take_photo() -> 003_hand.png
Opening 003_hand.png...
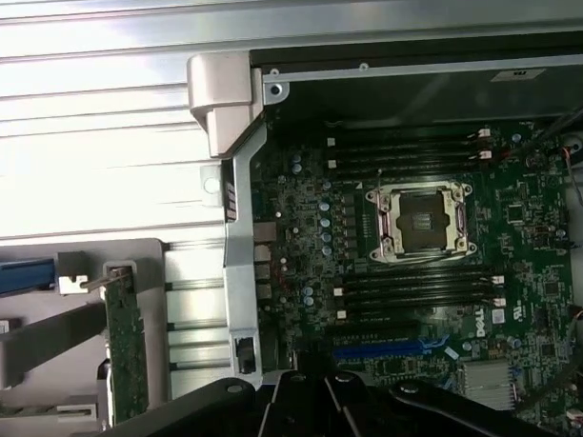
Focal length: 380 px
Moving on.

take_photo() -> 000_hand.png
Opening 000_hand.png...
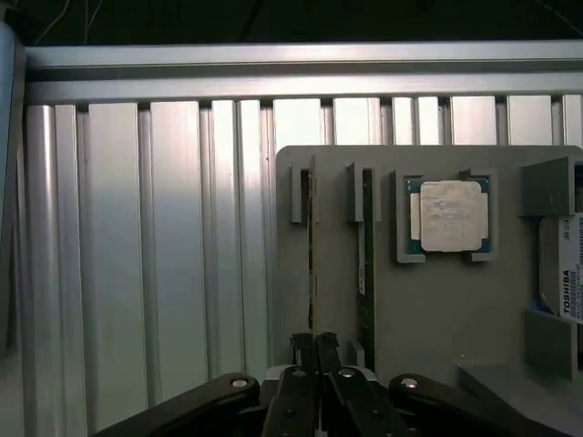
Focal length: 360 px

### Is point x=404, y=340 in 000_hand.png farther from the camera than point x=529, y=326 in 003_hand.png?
nope

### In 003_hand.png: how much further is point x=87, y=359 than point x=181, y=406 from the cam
about 26.8 cm

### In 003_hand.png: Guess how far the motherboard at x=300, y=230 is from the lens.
about 35.3 cm

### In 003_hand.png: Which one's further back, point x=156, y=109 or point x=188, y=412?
point x=156, y=109

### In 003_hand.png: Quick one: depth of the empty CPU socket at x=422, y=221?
about 35.3 cm

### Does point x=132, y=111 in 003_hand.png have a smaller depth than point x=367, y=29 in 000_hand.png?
yep

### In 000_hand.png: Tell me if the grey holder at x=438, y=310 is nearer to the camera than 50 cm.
yep

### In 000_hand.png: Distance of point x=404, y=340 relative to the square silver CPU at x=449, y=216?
about 8.5 cm

